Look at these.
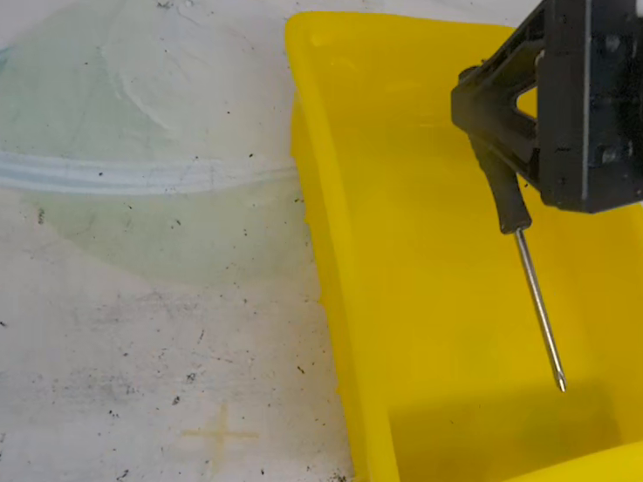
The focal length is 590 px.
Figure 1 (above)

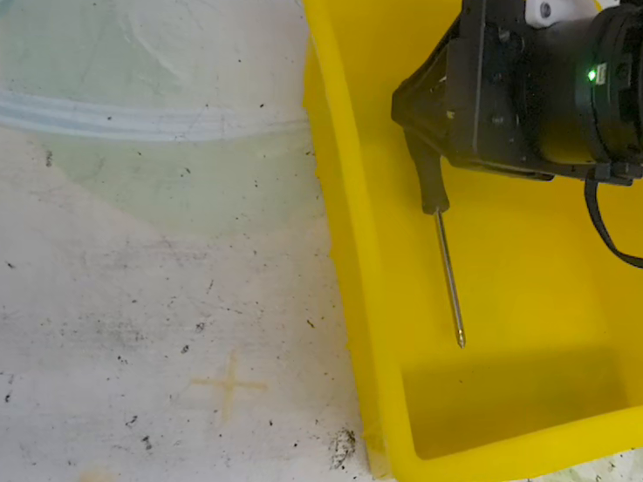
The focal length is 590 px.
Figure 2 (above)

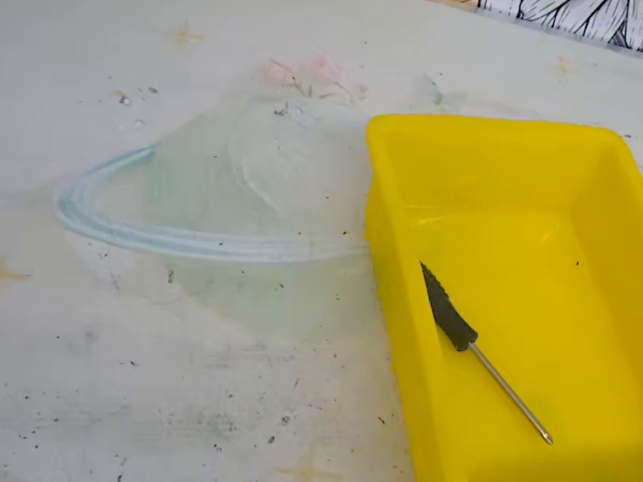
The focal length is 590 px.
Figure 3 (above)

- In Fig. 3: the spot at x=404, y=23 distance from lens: 54.5 cm
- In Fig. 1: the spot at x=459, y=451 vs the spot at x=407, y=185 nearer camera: the spot at x=459, y=451
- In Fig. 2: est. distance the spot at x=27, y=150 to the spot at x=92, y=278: 6.8 cm
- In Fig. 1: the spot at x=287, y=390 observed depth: 30.5 cm
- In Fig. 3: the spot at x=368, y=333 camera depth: 35.2 cm
